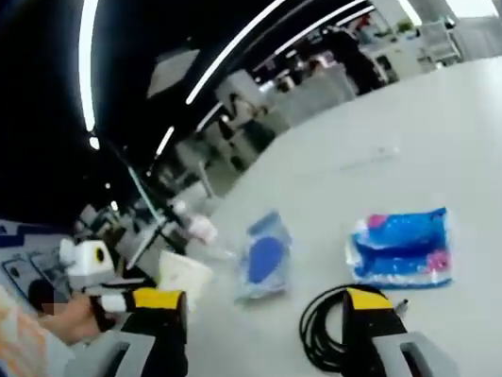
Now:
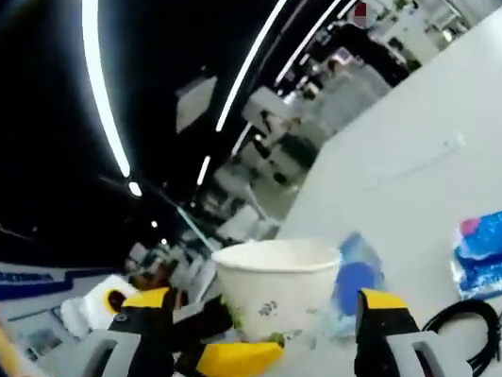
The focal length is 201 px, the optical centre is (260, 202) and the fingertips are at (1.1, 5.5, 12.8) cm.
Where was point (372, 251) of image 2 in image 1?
[285, 229]
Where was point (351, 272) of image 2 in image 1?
[264, 245]
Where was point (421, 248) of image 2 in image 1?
[328, 233]
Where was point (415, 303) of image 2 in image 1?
[311, 279]
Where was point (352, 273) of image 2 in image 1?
[265, 246]
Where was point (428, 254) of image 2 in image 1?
[332, 237]
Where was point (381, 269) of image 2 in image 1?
[289, 246]
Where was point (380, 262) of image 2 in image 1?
[290, 239]
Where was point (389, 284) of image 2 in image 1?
[294, 260]
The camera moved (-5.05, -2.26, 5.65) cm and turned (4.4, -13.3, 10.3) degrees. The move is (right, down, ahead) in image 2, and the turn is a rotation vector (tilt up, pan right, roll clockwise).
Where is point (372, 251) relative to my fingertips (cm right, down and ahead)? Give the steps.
In image 1: (285, 229)
Lens distortion: too large to triangulate
Depth ≈ 31.0 cm
Right of the camera ≈ 20.0 cm
Down from the camera ≈ 8.9 cm
From the fingertips = (right, down, depth) - fingertips = (20.0, 8.9, 31.0) - (1.1, 5.5, 12.8) = (18.9, 3.4, 18.2) cm
If I closed now, would that point be between the fingertips? no
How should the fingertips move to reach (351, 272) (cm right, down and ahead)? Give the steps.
In image 1: (264, 245)
Lens distortion: too large to triangulate
Depth ≈ 32.8 cm
Right of the camera ≈ 16.9 cm
Down from the camera ≈ 13.1 cm
From the fingertips = (right, down, depth) - fingertips = (16.9, 13.1, 32.8) - (1.1, 5.5, 12.8) = (15.8, 7.6, 20.0) cm
If I closed now, would that point be between the fingertips? no
